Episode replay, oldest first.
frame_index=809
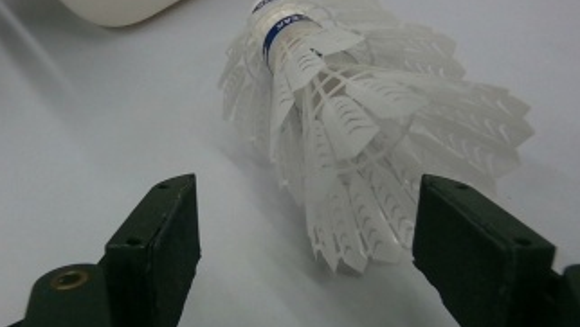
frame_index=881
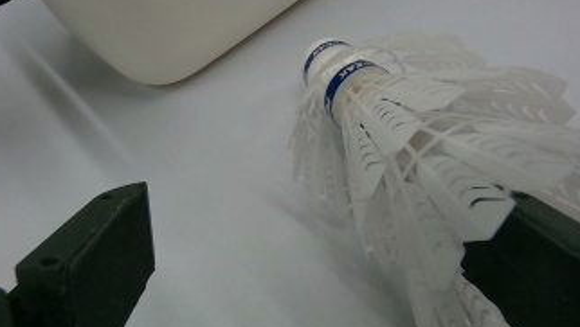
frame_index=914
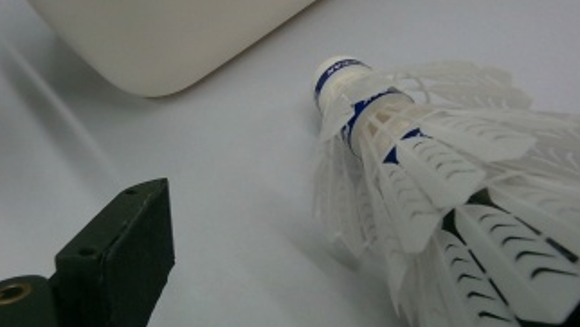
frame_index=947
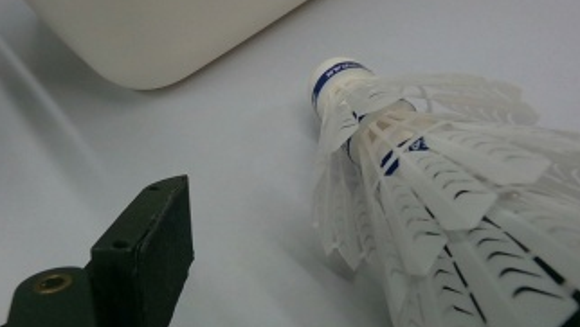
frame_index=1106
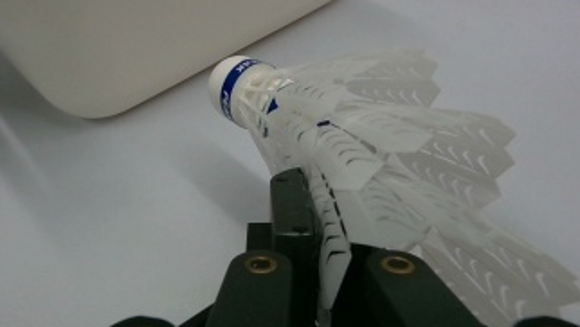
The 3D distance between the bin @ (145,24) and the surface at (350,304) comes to 17.4 centimeters.
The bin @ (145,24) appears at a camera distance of 19.3 centimeters.
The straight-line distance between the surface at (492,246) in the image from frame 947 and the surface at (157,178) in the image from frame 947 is 12.8 centimeters.
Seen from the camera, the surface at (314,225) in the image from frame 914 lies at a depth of 13.9 centimeters.
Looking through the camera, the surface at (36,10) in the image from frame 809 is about 24.1 centimeters away.
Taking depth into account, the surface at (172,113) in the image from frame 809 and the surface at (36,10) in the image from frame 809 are 14.6 centimeters apart.
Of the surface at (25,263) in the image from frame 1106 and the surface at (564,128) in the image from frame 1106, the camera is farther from the surface at (564,128) in the image from frame 1106.
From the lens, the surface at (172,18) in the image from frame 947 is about 16.3 centimeters away.
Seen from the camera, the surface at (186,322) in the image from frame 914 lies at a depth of 12.4 centimeters.
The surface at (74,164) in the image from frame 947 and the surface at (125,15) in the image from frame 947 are 6.8 centimeters apart.
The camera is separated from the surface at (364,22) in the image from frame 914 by 21.1 centimeters.
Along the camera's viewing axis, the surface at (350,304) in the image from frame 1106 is 7.6 centimeters out.
